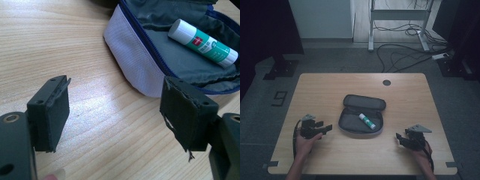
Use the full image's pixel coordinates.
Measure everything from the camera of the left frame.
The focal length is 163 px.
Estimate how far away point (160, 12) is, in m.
0.221
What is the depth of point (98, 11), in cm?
20.8
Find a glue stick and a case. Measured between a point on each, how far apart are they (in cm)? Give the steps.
Glue stick: pixel (204, 42), depth ≈ 21.5 cm
Case: pixel (133, 63), depth ≈ 14.7 cm
Gap across the image ≈ 11.4 cm
Depth gap = 21.5 - 14.7 = 6.8 cm
Total distance = √(gap across the image² + depth gap²) = √(11.4² + 6.8²) = 13.3 cm
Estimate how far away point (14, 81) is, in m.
0.123
